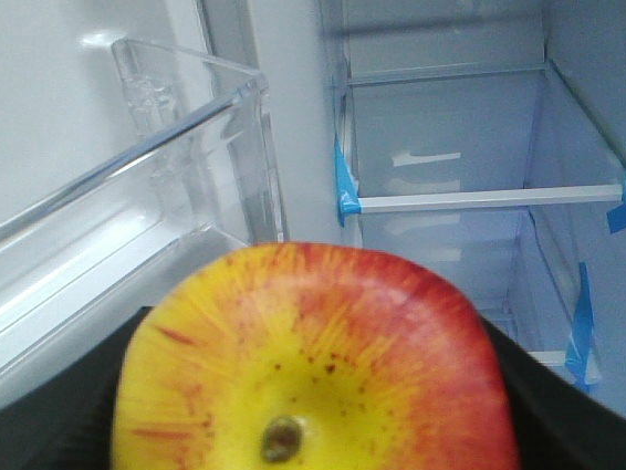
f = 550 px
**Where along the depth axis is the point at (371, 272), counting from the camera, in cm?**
9.2 centimetres

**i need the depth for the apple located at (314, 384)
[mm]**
83 millimetres

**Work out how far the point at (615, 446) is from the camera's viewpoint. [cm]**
7.1 centimetres

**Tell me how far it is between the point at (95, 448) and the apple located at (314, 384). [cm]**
3.1 centimetres

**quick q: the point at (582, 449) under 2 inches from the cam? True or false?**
false

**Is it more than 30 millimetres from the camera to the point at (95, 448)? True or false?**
true

